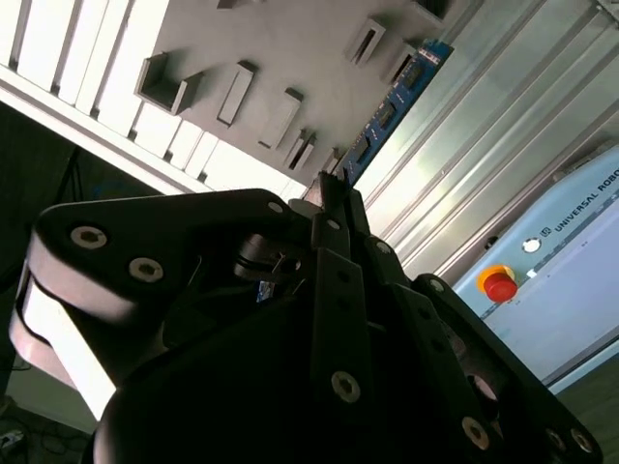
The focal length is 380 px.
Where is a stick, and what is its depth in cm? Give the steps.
Position in the image: (393, 101)
Edges: (347, 171), (441, 41)
Size in the image = √((441 − 347)² + (171 − 41)²) = 160 px
Real size ≈ 6.2 cm
Distance = focal length × real size / size in the image = 380 × 6.2 / 160 = 14.7 cm
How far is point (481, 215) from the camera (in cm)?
39.9
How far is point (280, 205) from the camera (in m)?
0.120
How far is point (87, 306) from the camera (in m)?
0.071
